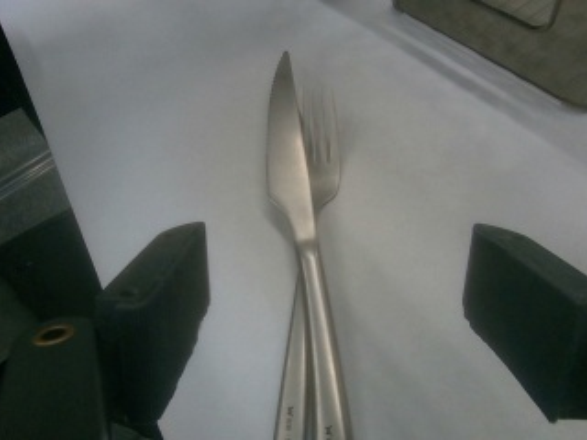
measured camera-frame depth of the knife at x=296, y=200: 0.186 m.
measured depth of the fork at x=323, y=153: 0.218 m.
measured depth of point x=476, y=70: 0.227 m.
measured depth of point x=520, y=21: 0.194 m.
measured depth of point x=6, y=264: 0.378 m.
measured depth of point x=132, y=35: 0.320 m.
